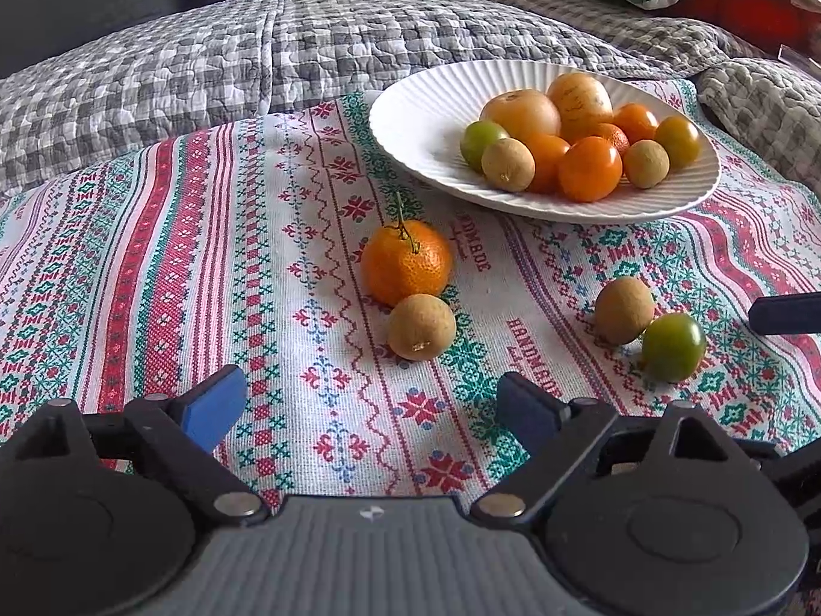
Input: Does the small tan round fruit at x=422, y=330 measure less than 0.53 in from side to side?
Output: No.
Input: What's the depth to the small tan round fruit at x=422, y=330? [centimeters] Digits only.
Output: 16
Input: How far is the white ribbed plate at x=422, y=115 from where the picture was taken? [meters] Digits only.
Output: 0.27
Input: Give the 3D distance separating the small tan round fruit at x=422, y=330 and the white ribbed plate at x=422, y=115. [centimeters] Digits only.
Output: 17
